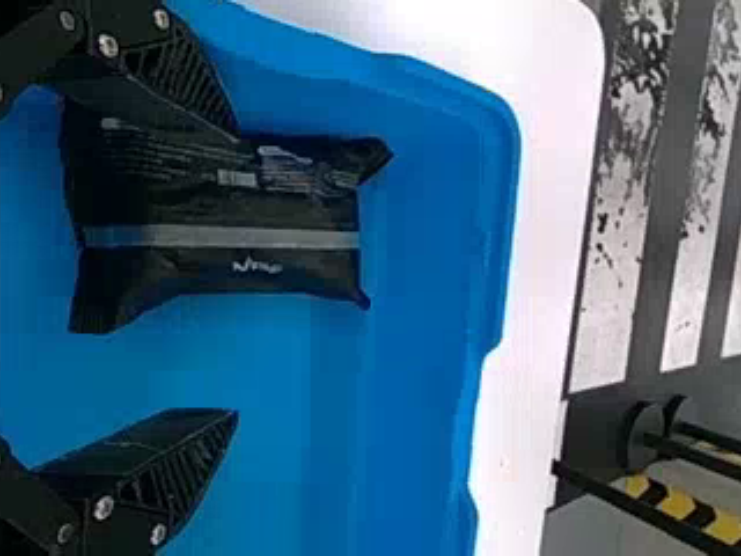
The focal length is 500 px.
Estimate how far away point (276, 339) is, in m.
0.252
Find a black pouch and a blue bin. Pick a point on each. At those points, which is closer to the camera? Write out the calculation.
Black pouch: at (207, 216), depth ≈ 19.0 cm
Blue bin: at (346, 381), depth ≈ 28.0 cm
Depths: 19.0 < 28.0
Closer to the camera: black pouch
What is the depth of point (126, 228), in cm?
17.6
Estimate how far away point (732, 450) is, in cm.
217.0
